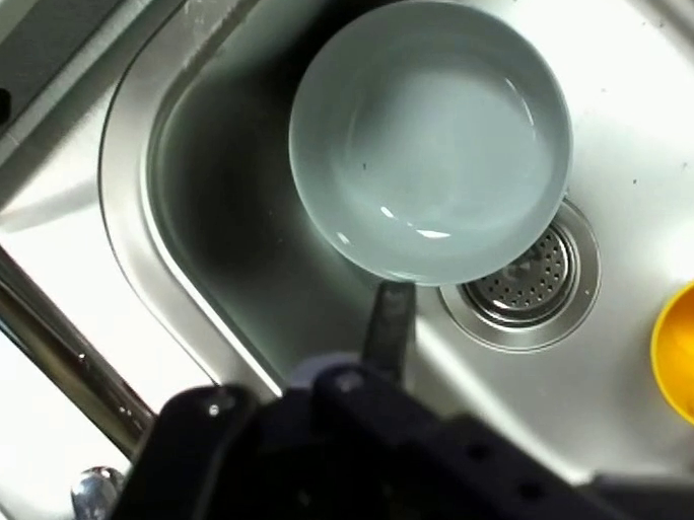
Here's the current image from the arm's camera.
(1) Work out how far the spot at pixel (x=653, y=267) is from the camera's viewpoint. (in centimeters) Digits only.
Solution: 48.8
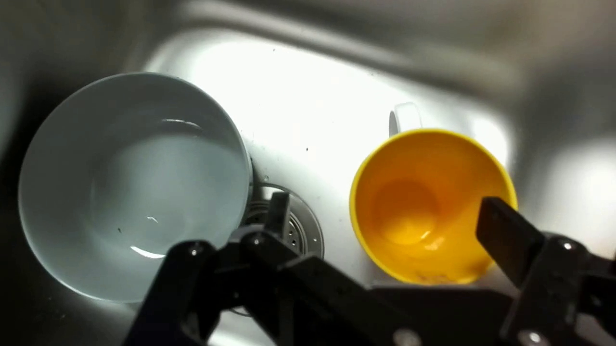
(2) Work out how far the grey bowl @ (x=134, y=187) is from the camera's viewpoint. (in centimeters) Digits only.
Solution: 33.7
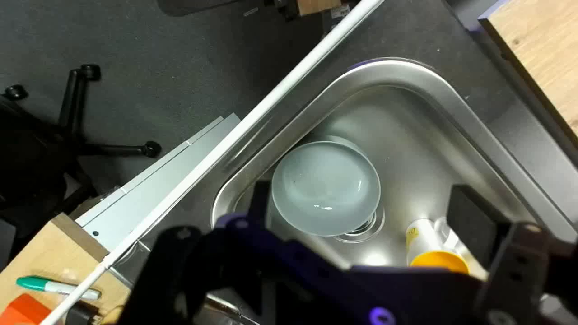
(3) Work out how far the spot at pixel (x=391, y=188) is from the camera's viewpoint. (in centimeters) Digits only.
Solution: 60.1
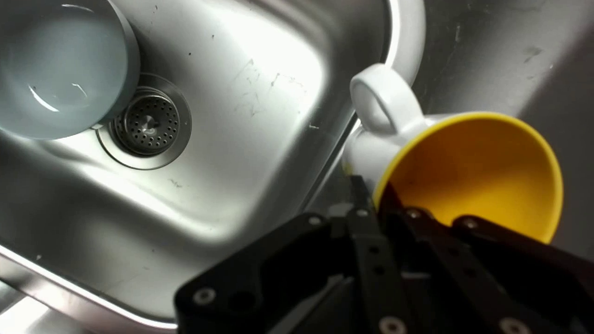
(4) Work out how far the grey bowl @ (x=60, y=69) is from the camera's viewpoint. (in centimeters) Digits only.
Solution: 40.8
